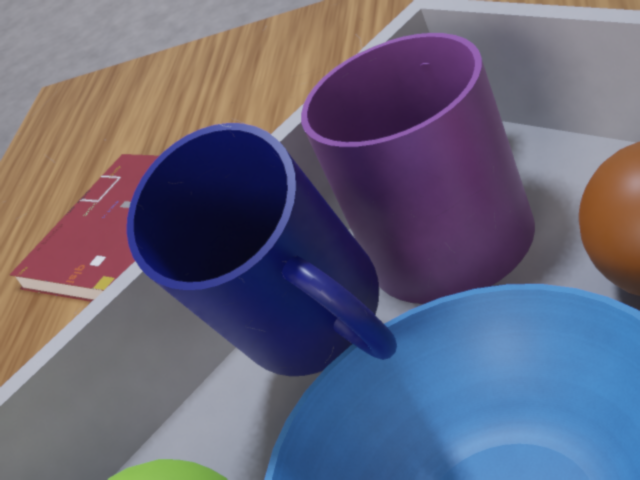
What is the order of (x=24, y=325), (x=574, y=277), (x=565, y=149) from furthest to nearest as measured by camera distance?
(x=24, y=325) → (x=565, y=149) → (x=574, y=277)

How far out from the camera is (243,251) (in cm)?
46.5

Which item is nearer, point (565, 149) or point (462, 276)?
point (462, 276)

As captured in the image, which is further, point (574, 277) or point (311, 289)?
point (574, 277)

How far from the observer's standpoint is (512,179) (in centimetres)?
47.8

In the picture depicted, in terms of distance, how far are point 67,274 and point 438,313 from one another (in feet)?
0.913

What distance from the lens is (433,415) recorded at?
1.389ft

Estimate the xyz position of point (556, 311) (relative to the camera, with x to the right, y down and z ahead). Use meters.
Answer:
(0.092, 0.028, 0.405)

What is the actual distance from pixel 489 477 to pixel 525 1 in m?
0.386

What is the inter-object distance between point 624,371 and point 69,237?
1.248 ft

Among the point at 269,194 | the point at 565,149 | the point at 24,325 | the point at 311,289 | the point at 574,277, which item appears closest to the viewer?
the point at 311,289

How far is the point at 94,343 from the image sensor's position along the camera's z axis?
18.24 inches

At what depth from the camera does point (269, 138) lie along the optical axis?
387 mm

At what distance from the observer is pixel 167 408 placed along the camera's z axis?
50.0cm

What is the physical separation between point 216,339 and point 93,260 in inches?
5.52

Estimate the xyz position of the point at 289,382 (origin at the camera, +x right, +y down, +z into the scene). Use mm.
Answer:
(-14, 67, 489)

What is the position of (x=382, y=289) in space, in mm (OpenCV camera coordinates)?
(31, 24, 514)

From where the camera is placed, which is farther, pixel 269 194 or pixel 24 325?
pixel 24 325

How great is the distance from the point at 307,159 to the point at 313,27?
0.273 meters

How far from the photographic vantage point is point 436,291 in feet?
1.597

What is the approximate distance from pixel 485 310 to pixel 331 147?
0.097 meters

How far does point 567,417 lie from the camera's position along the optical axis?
0.404m

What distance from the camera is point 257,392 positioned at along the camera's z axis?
0.492 meters
